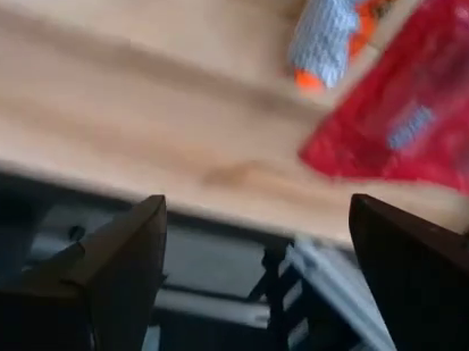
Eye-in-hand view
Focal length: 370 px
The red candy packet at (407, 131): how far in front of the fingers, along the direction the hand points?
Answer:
The red candy packet at (407, 131): 2.9 inches.
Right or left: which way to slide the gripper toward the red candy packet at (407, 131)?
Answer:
Right, as far as I can tell.
